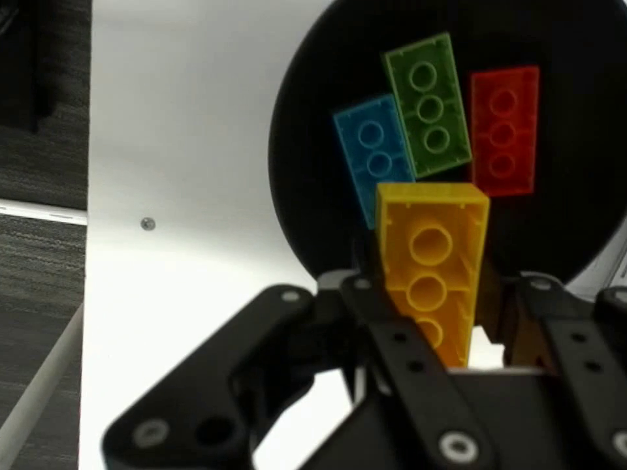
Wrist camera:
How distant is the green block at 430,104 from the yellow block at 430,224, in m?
My estimate is 0.102 m.
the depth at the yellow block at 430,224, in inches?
Somewhere near 5.8 in.
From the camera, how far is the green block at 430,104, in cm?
Close to 22.8 cm.
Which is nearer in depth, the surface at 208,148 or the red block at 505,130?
The red block at 505,130, it seems.
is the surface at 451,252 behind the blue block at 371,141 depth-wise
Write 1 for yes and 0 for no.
0
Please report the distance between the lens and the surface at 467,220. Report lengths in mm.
Somewhere near 149 mm.
